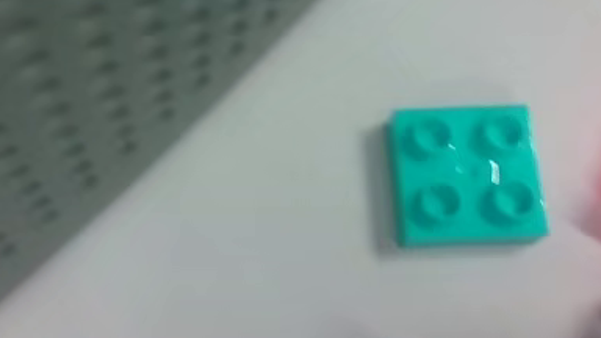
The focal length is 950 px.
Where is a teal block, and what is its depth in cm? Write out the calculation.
Position in the image: (467, 182)
Edges: (393, 179), (537, 172)
Span in pixels = √((537 - 393)² + (179 - 172)²) = 144 px
Physical span ≈ 3.2 cm
Depth = focal length × physical span / span in pixels = 950 × 3.2 / 144 = 21.1 cm
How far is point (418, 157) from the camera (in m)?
0.22
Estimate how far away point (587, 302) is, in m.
0.22
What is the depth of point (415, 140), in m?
0.22
